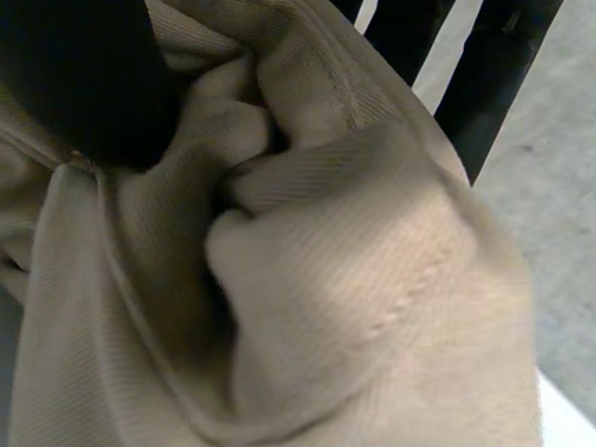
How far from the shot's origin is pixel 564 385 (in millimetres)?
602

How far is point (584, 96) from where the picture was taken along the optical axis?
23.00 inches

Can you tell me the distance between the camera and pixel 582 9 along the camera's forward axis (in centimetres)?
58.1

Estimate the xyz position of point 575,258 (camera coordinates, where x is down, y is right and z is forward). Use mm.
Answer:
(37, 293, 593)

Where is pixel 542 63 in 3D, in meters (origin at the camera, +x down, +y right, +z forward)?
(-0.176, 0.267, 0.598)

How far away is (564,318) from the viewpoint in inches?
23.58

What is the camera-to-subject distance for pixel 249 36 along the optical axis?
97mm

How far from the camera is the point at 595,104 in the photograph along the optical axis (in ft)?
1.91

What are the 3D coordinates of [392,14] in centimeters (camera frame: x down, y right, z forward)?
(-5.3, 2.4, 13.5)

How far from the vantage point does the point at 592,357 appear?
23.25 inches

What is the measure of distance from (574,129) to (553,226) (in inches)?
4.18

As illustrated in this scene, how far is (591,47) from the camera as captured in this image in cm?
58.0

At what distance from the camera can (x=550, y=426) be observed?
0.44 metres
